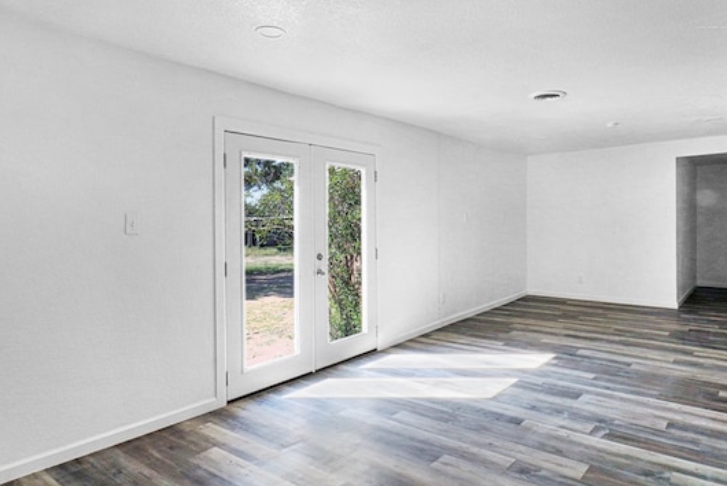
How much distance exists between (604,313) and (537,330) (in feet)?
5.07

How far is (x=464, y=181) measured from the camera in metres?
6.65

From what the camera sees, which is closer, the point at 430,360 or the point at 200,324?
the point at 200,324

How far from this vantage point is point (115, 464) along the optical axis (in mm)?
2822

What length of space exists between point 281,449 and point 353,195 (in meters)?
2.53

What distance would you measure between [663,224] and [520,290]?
2.32 meters

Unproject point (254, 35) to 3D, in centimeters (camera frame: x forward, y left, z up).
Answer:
(282, 62, 119)

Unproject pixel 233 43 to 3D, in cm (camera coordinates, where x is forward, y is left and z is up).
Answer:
(294, 77, 119)

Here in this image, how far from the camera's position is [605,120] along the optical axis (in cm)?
539

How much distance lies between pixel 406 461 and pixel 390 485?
27cm

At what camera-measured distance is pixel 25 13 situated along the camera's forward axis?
2.55 metres

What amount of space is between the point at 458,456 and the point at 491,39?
2442 millimetres

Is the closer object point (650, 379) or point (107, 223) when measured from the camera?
point (107, 223)

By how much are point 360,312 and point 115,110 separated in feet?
9.46

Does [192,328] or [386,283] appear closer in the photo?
[192,328]

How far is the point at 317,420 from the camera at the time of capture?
339 cm

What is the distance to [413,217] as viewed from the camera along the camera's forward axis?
5.66 meters

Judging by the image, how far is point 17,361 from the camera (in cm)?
265

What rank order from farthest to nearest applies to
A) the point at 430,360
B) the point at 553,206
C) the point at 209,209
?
1. the point at 553,206
2. the point at 430,360
3. the point at 209,209

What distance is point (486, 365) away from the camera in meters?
4.57

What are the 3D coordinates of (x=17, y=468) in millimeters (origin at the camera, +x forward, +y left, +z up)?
(2661, 1821, -1185)

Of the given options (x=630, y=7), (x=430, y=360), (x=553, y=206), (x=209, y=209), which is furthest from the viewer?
(x=553, y=206)

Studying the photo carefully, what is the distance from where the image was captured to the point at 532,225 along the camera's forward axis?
8486 millimetres
